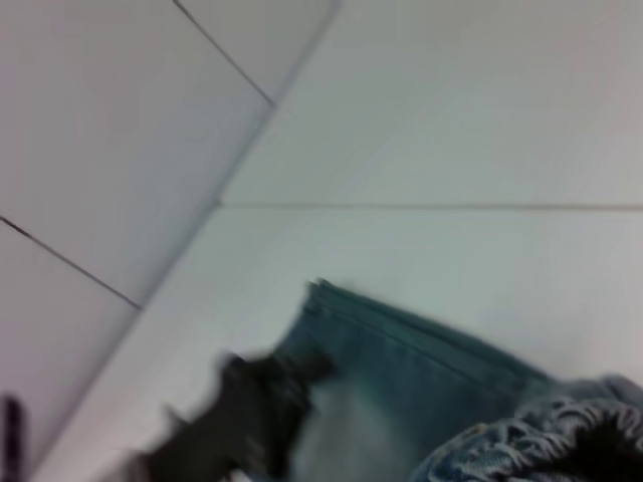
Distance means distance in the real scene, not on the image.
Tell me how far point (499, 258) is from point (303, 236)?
11.00 inches

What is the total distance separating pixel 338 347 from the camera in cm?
55.9

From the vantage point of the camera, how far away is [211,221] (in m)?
0.920

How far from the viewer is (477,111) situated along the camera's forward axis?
2.105 feet

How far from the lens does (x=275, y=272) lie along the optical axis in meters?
0.713

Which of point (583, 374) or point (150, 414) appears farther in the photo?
point (150, 414)

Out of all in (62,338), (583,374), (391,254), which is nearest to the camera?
(583,374)

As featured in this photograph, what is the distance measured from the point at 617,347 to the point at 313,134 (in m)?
0.562

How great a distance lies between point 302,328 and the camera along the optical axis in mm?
612

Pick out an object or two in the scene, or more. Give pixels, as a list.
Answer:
- waist [543,442]

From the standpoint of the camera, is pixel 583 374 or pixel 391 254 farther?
pixel 391 254

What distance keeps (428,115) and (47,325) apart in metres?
0.560

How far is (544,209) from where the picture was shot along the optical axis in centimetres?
50.2

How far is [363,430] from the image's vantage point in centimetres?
48.6

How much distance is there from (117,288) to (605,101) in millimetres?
660

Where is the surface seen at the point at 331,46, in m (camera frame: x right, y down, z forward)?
(0.006, -0.323, 1.007)

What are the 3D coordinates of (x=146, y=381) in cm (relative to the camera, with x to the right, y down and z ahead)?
(-22.5, 17.3, 76.2)

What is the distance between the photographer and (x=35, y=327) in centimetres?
80.1
